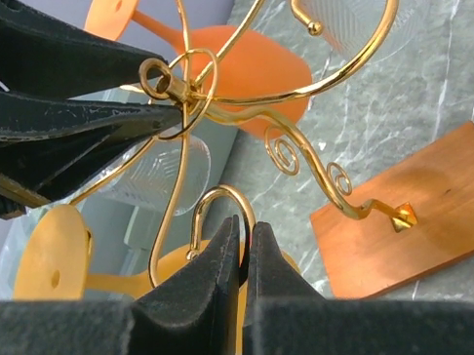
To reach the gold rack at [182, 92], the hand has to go left.
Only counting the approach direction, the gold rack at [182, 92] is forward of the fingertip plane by 4 inches.
